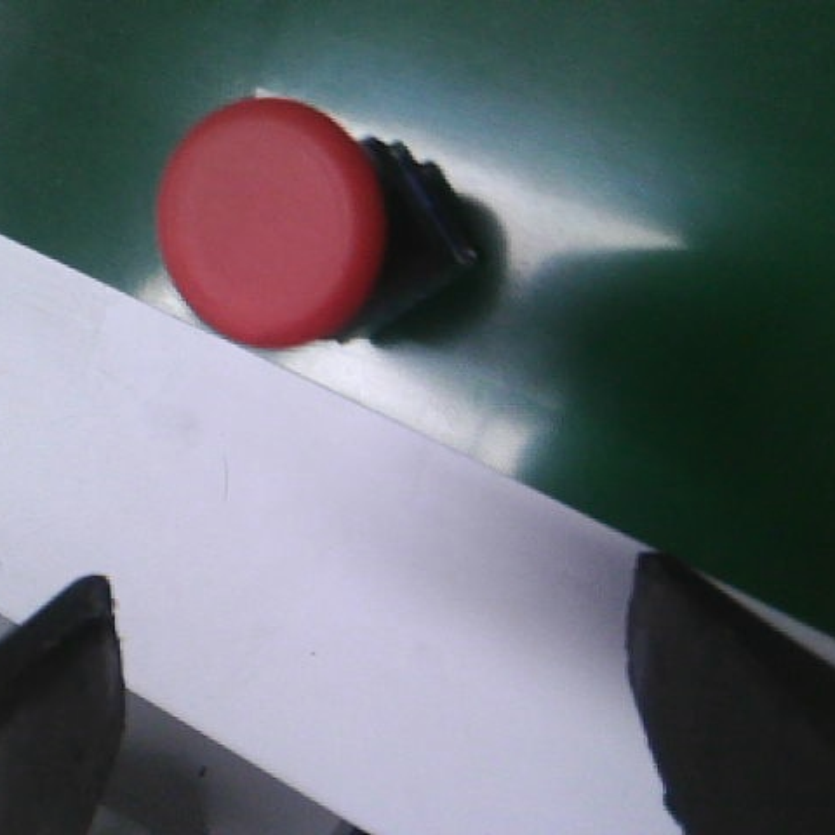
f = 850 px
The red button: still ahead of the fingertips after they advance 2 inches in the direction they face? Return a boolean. False
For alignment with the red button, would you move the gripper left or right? Left.
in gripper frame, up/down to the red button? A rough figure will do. 2 inches up.
